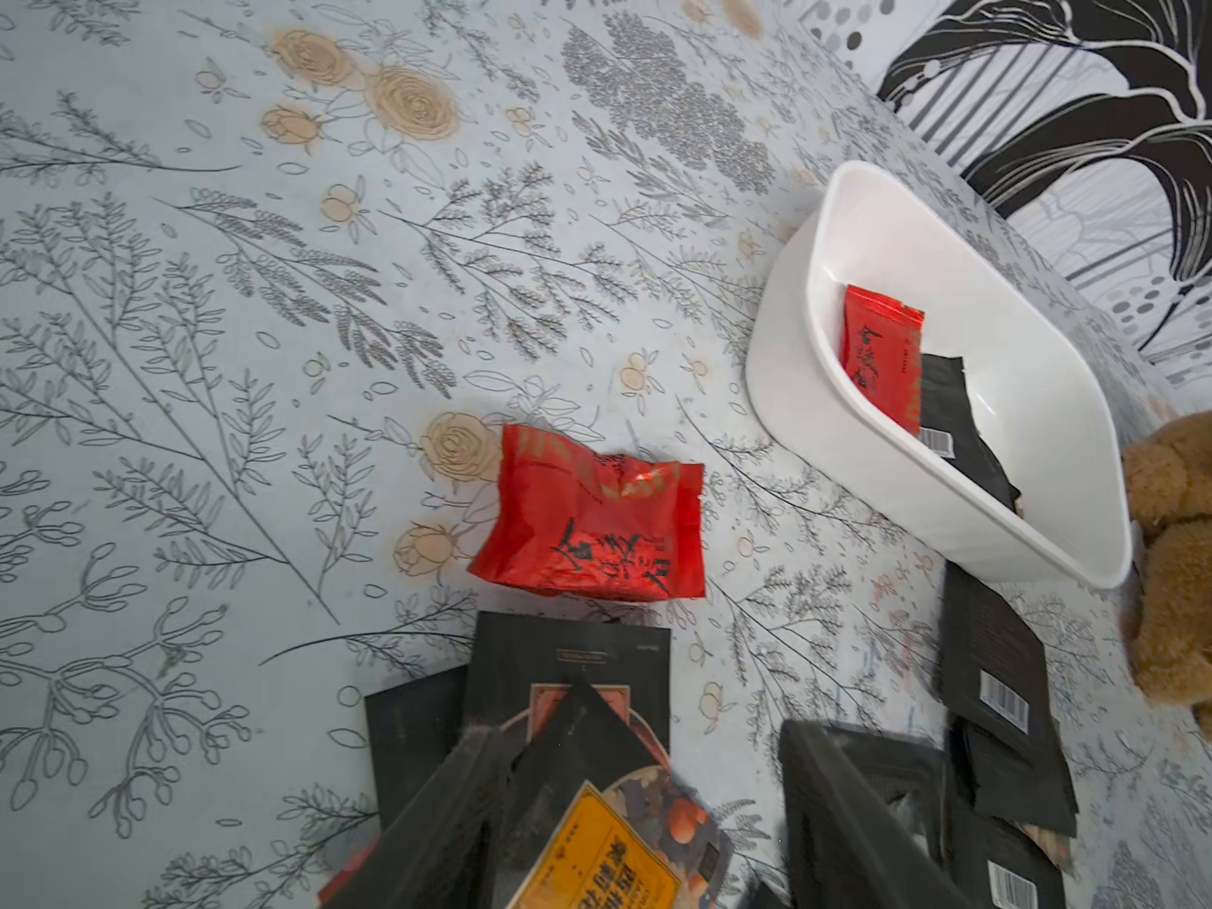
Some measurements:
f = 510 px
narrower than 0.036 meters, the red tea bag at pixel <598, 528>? no
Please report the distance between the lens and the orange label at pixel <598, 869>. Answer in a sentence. From where the picture was taken, the orange label at pixel <598, 869> is about 0.160 meters away.
